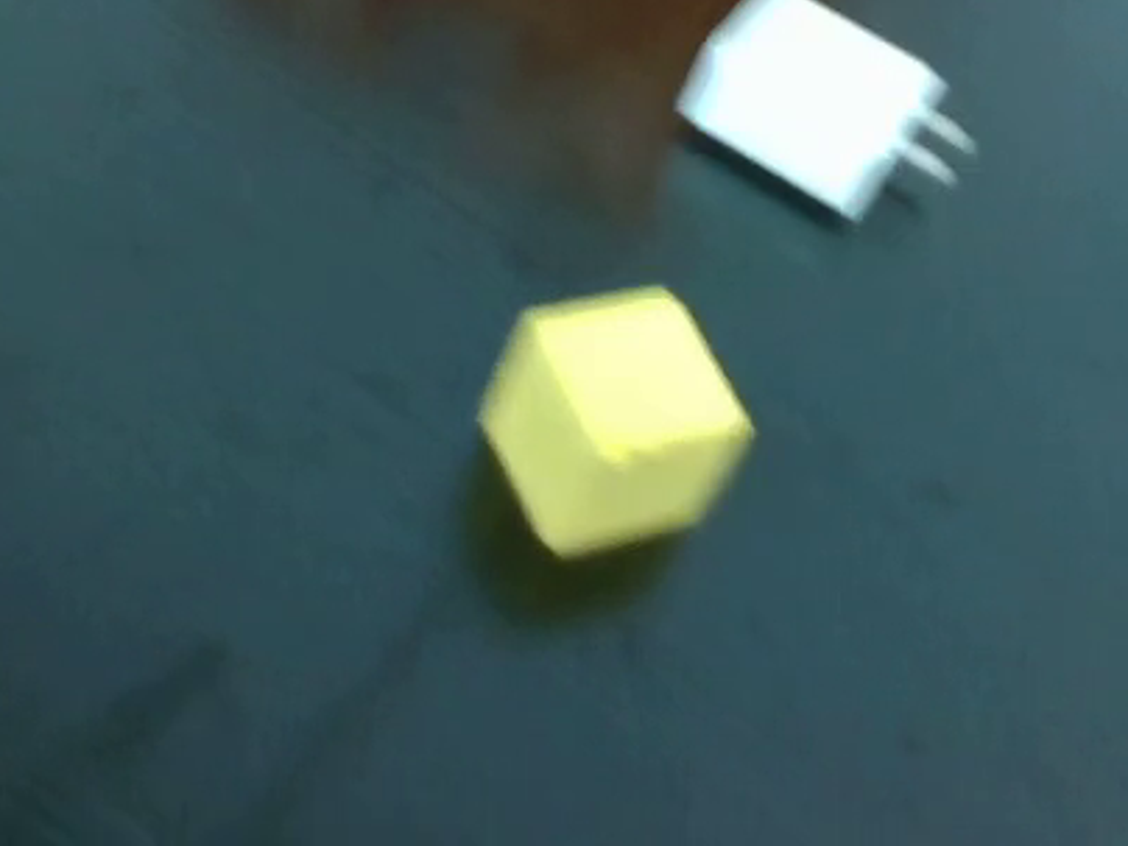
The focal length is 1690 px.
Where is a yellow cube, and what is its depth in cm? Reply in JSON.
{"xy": [618, 428], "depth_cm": 32.4}
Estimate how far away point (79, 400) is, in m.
0.334
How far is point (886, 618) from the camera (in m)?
0.357
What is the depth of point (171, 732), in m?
0.292
